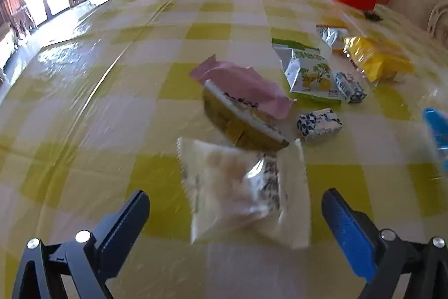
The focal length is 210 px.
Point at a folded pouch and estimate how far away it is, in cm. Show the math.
Pixel: (247, 82)
Edge pixels: (200, 64), (291, 106)
Size in pixels = √((291 - 200)² + (106 - 64)²) = 100 px
Actual size ≈ 8.1 cm
Distance = focal length · actual size / size in pixels = 210 · 8.1 / 100 = 17.0 cm
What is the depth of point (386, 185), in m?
0.14
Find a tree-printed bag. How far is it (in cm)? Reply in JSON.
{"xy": [312, 72], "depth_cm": 17.1}
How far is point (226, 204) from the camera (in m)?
0.10
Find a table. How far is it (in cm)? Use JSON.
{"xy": [101, 99], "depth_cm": 17.2}
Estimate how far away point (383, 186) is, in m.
0.13
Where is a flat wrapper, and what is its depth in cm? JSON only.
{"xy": [243, 116], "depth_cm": 10.8}
